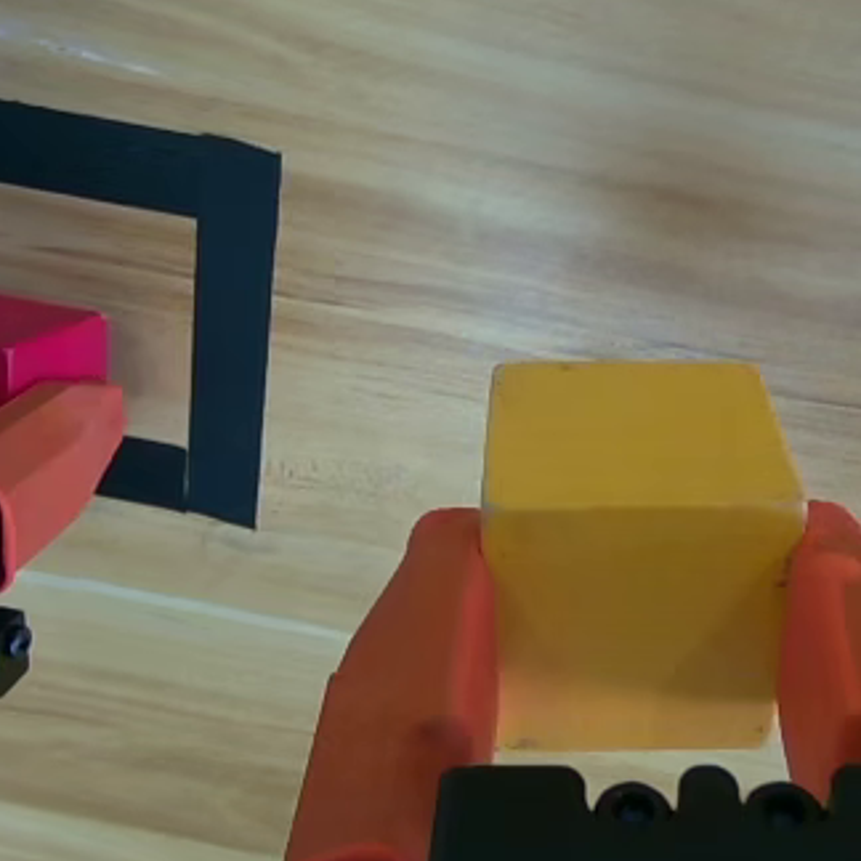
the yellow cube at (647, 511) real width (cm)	3.7
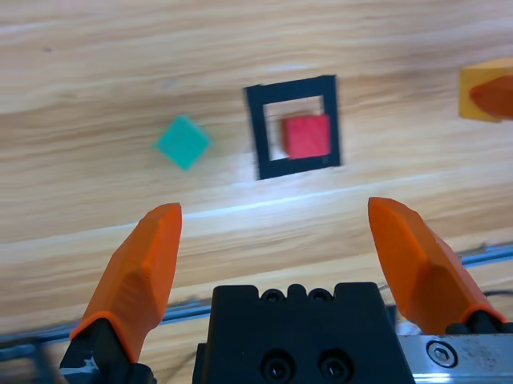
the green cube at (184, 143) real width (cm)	3.9
